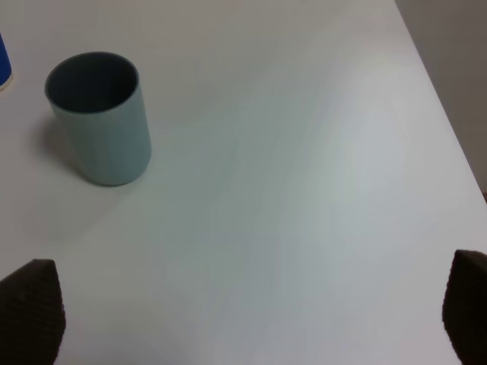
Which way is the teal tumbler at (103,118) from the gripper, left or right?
Confirmed: left.
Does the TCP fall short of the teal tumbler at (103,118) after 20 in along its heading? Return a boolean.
false
